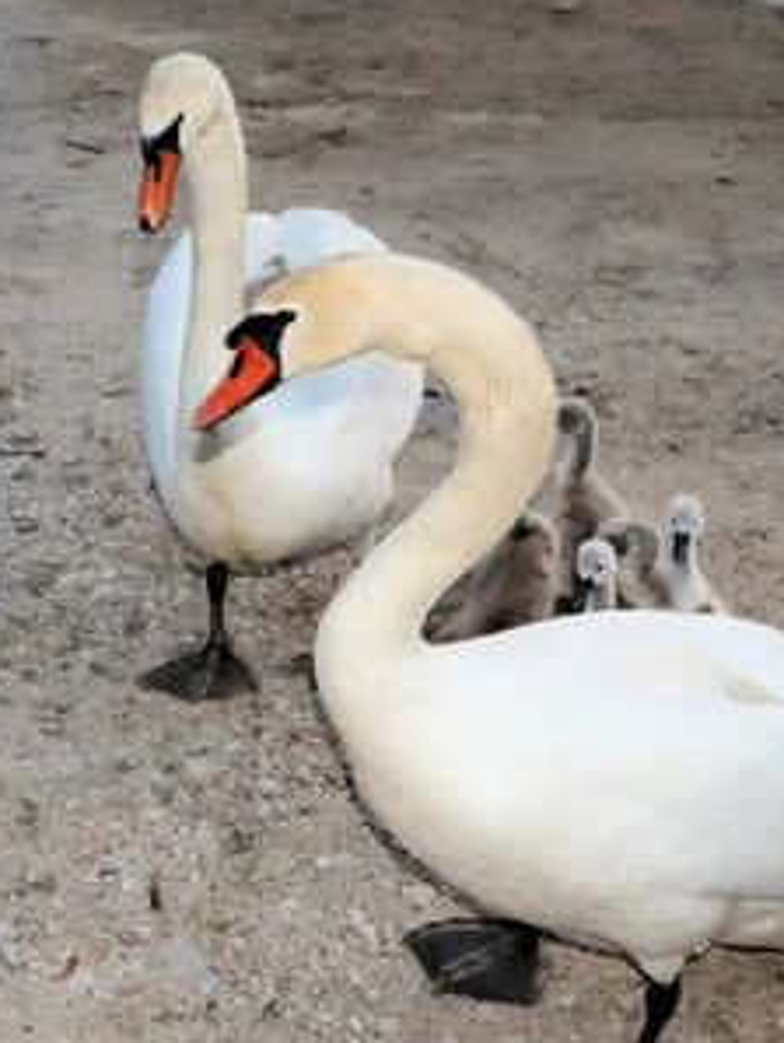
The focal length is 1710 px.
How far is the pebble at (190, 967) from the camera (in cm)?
383.6
